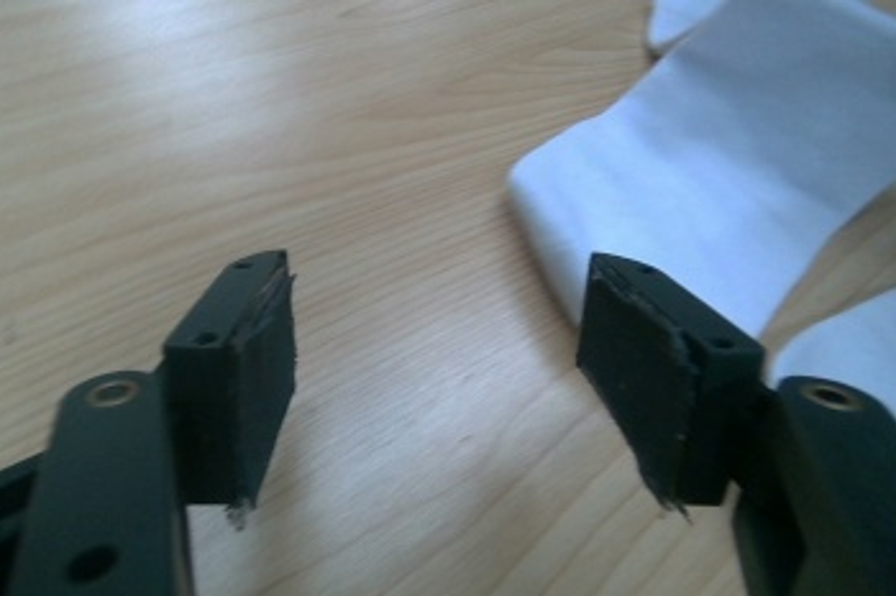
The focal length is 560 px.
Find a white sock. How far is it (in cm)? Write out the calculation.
Location: (707, 182)
Opposite edges: (664, 58), (815, 252)
Span in pixels = sqrt((815 - 664)^2 + (252 - 58)^2) = 246 px
Physical span: about 8.3 cm
Distance = focal length * physical span / span in pixels = 560 * 8.3 / 246 = 18.9 cm
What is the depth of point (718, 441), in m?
0.078
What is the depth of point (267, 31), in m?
0.203
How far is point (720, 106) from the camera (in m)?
0.187
